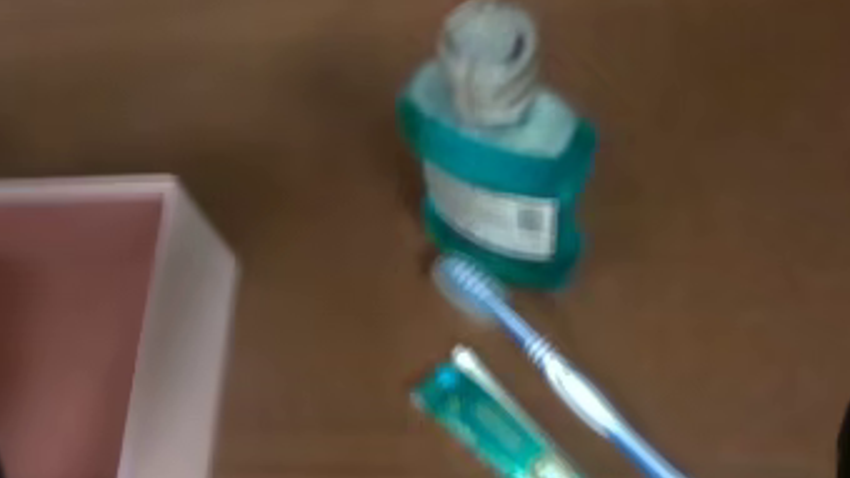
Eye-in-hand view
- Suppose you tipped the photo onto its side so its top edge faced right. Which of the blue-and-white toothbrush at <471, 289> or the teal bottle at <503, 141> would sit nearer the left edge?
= the blue-and-white toothbrush
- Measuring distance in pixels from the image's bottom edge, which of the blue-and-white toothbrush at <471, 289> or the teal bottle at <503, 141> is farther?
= the teal bottle
